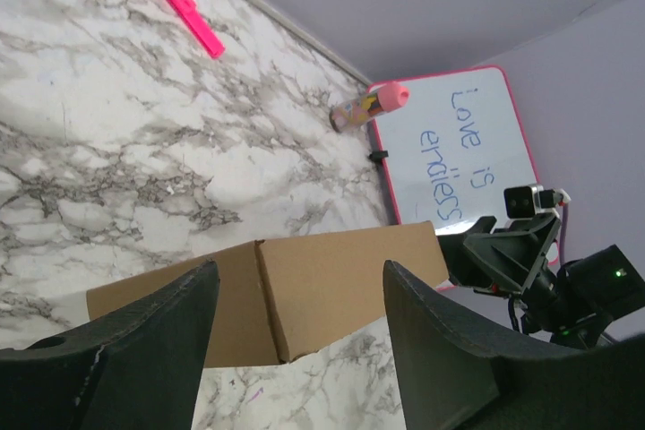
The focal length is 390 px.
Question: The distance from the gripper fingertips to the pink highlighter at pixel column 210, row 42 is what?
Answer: 40.1 centimeters

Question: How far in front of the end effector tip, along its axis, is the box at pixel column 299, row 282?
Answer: 2.4 centimeters

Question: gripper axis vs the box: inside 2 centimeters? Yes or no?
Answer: No

